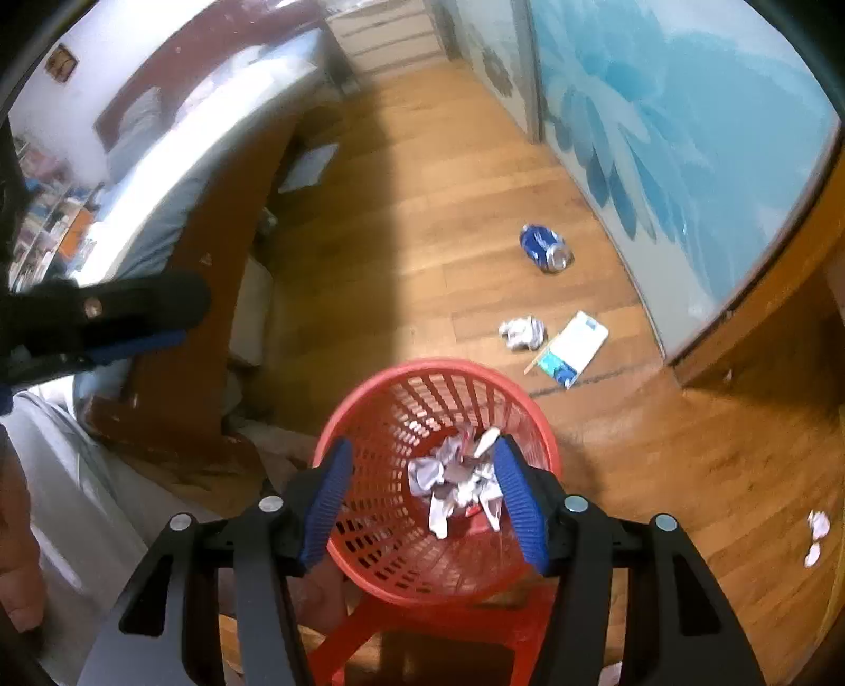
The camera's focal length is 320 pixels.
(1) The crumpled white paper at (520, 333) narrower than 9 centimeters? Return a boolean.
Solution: true
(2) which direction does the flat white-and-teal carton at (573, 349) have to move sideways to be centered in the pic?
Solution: left
